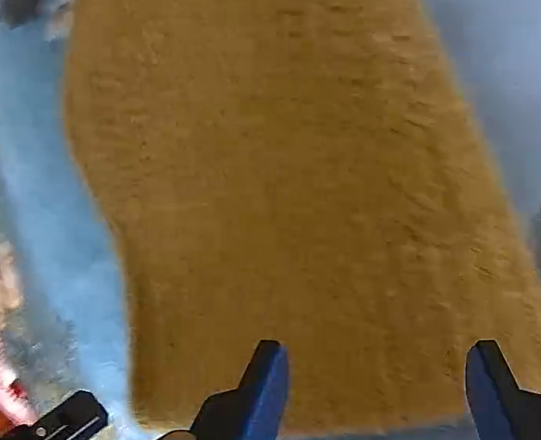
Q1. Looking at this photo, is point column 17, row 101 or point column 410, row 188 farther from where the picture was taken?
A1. Point column 17, row 101

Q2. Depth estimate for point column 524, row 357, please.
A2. 6.0 inches

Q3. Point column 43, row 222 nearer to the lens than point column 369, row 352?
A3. No

